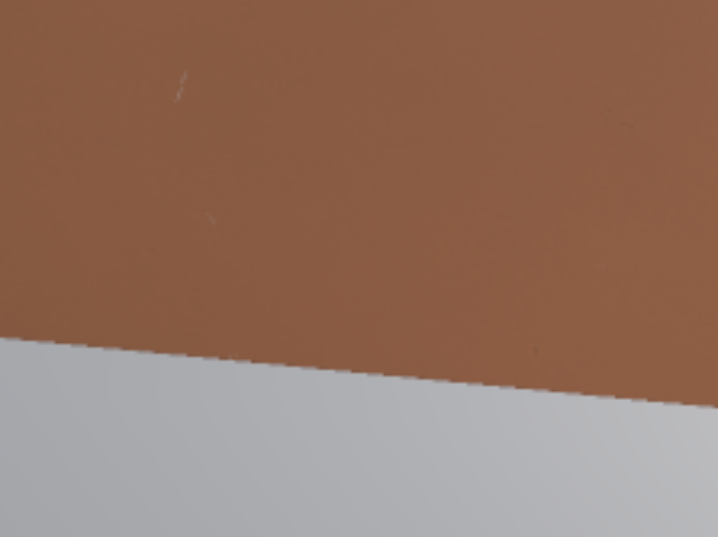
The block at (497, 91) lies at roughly 21 cm from the camera.
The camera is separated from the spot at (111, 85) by 21 cm.
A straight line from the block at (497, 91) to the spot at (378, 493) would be 11 cm long.
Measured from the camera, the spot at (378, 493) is 30 cm away.
